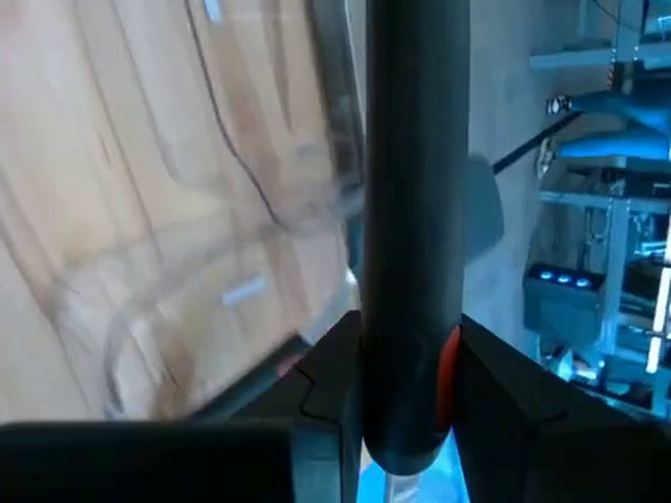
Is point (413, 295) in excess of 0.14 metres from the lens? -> no
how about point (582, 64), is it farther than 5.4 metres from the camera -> no
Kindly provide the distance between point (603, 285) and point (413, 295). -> 3.351 metres
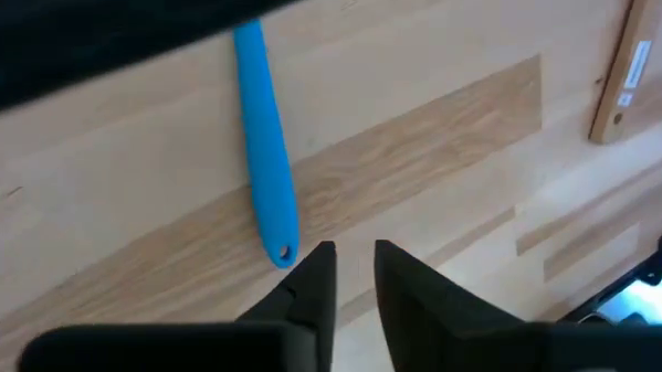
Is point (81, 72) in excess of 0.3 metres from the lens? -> no
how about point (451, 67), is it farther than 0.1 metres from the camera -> yes
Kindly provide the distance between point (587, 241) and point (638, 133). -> 0.089 metres
